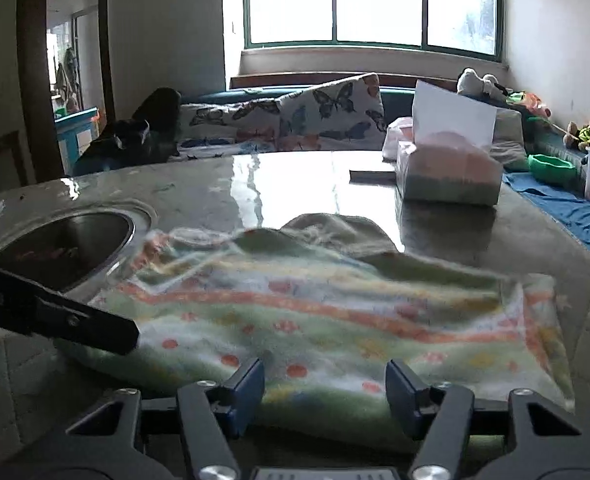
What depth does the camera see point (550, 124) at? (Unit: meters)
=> Depth: 1.76m.
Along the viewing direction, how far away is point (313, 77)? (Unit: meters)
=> Point (313, 77) sits about 2.24m away.
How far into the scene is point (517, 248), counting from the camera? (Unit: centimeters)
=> Roughly 31cm.
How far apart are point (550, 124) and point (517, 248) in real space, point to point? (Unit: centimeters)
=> roughly 210cm
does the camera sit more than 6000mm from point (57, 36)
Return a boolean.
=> False
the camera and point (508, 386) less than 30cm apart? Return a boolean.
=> True
